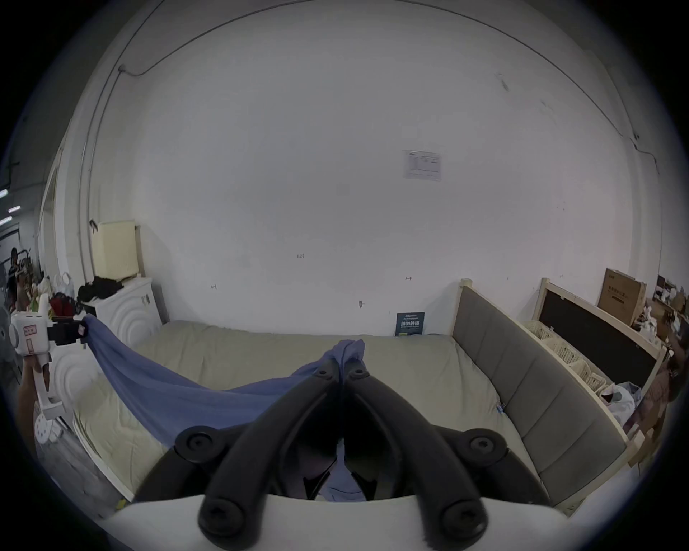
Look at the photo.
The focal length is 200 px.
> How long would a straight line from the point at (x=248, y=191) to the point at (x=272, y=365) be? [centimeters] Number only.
95.2
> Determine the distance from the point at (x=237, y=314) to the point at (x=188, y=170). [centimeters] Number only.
105.7
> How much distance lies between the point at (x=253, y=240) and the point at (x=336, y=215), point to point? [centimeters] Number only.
50.5
